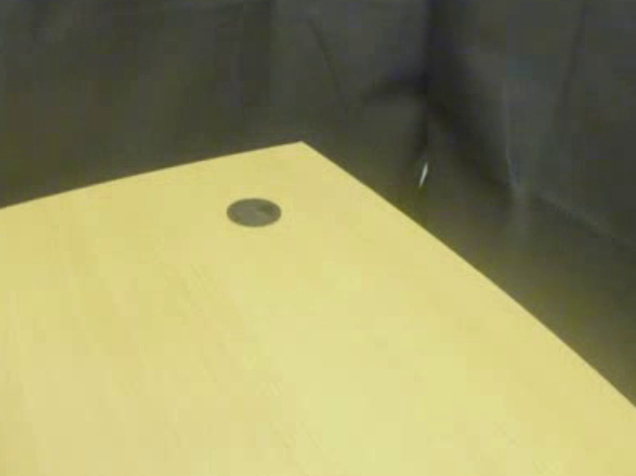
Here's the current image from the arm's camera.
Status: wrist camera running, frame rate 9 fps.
Tell me if pixel [240, 202] is nearer to the camera than 39 inches. -> Yes.
the depth at the wooden desktop at [217, 376]? -> 12.7 inches.
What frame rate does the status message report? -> The reported frame rate is 9 fps.
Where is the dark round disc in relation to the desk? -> It is set on the desktop, near the far corner.
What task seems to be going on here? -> No clear task; just viewing an empty desk.
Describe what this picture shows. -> A bare, pale yellow wood-effect desktop with a dark round disc near its far corner stands in front of dark grey, fabric-like surroundings.
